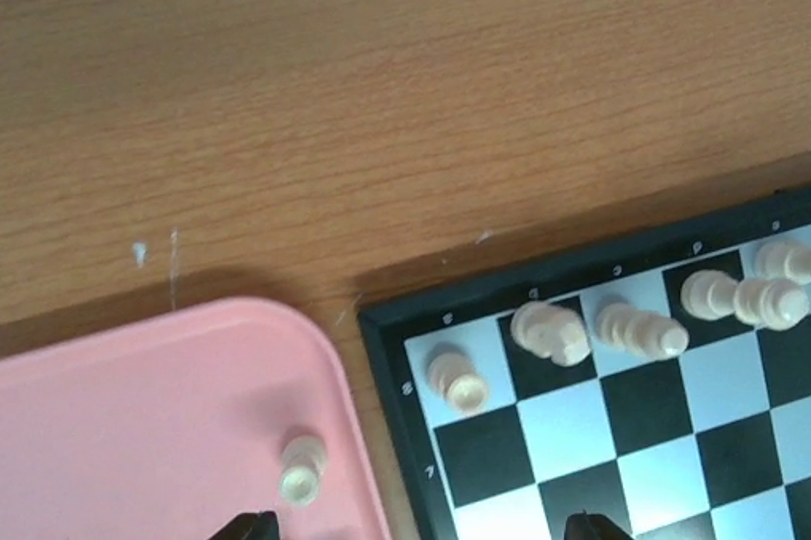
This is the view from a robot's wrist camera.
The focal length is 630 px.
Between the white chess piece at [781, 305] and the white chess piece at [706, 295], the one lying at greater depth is the white chess piece at [706, 295].
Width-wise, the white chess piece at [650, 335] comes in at 1.5 cm.
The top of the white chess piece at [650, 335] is 5.8 cm above the work surface.
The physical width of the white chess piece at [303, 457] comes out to 1.2 cm.
